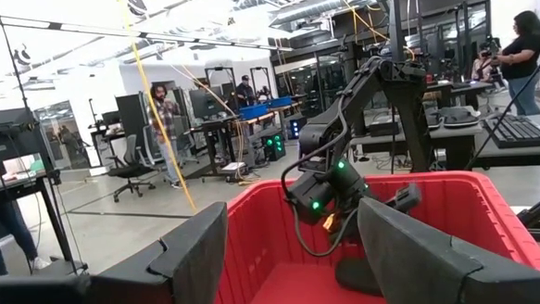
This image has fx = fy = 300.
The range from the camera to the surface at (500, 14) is 4683 mm.
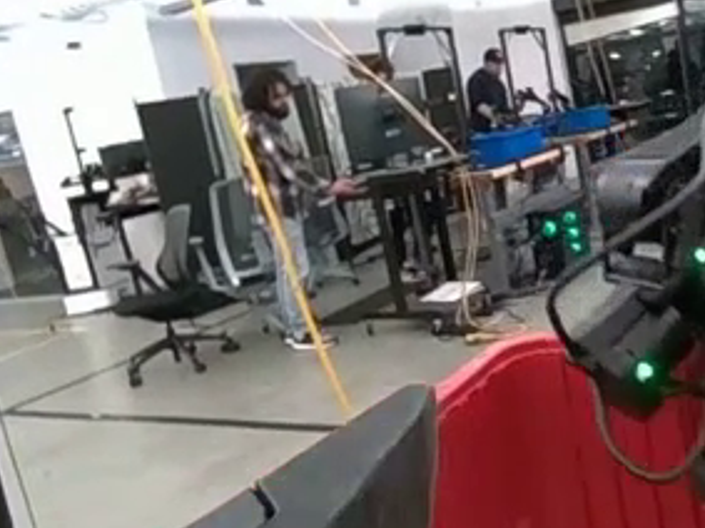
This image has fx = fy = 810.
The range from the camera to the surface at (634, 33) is 5180 mm.
